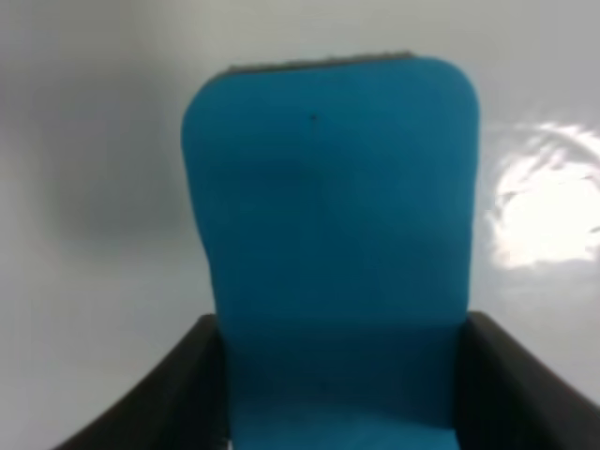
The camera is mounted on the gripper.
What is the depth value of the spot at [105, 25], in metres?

~0.198 m

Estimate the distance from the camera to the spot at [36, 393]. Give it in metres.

~0.239 m

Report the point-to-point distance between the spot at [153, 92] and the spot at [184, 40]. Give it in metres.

~0.022 m

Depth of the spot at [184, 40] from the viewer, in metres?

~0.202 m

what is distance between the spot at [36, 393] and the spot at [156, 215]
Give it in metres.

~0.093 m

